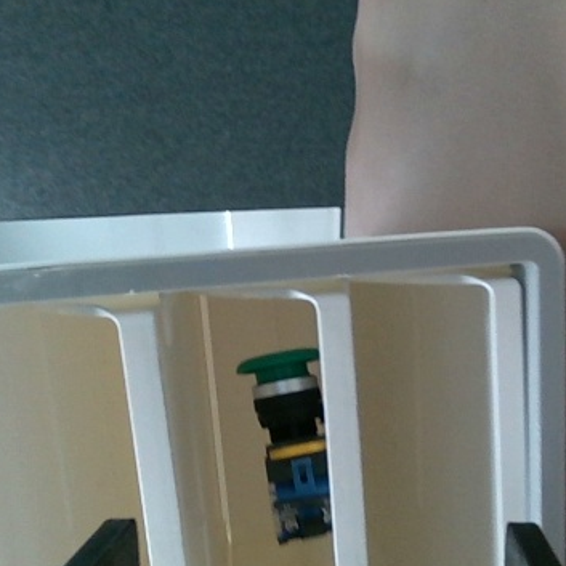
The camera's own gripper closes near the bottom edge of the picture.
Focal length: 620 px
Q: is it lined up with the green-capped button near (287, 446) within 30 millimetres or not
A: Yes
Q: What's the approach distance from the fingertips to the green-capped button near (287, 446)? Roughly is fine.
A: 90 millimetres
